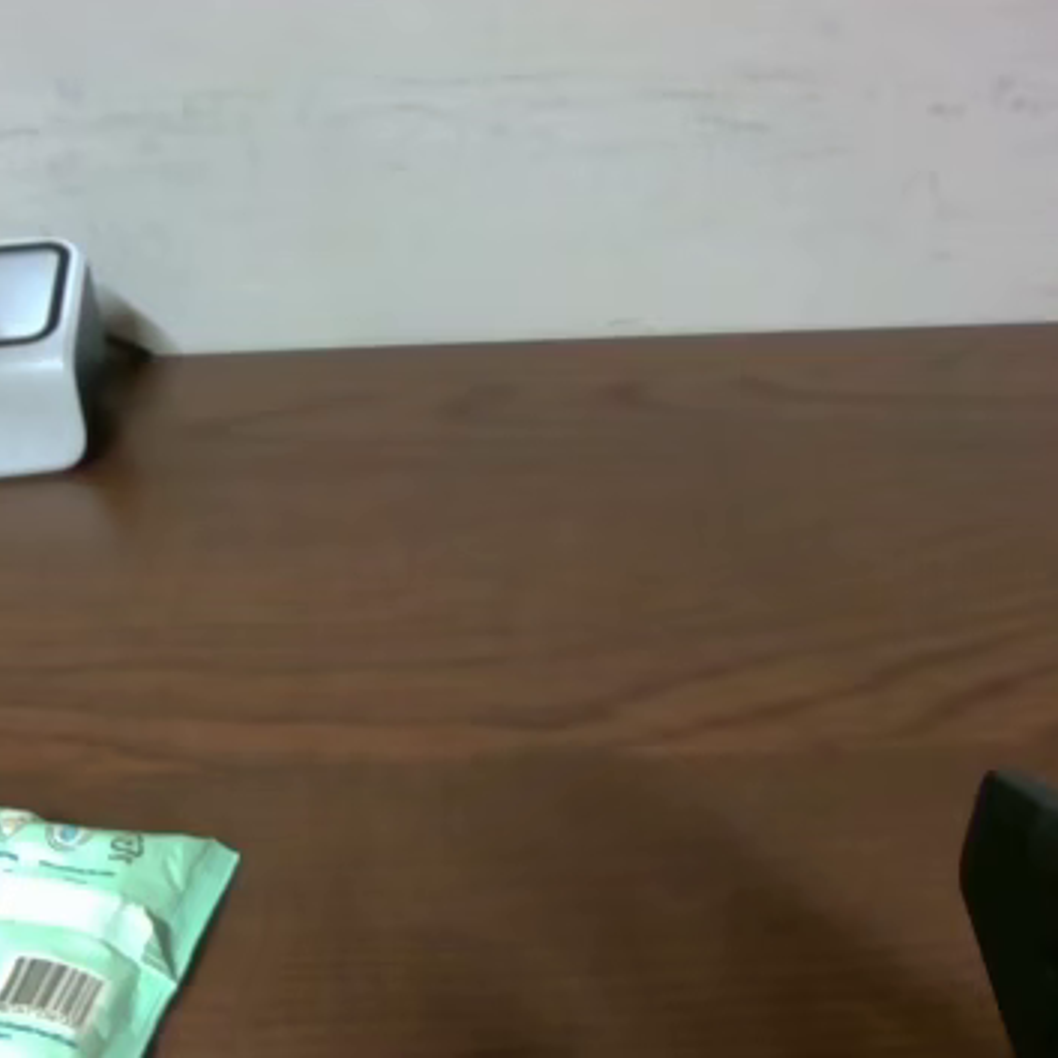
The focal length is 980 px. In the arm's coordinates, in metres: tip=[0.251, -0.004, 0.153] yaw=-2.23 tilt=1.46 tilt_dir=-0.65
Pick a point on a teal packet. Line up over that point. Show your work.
Teal packet: pixel (106, 894)
Going straight down, the gripper lands: below the image
Gap right in the image ≈ -0.103 m
Gap up in the image ≈ 0.101 m
Image right, in the arm's axes = (cos(yaw), sin(yaw)) = (cos(-2.23), sin(-2.23)) = (-0.612, -0.790)
Image up, in the arm's axes = (-sin(yaw), cos(yaw)) = (0.790, -0.612)
Move = gap right * image right + gap up * image up = -0.103 * (-0.612, -0.790) + 0.101 * (0.790, -0.612) = (0.143, 0.020) m
Target = tip + move = (0.251, -0.004) + (0.143, 0.020) = (0.394, 0.016) m
Distance to move = sqrt(0.143^2 + 0.020^2) = 0.144 m
Already lined up (within 0.02 m)? 0.144 >= 0.02, so no
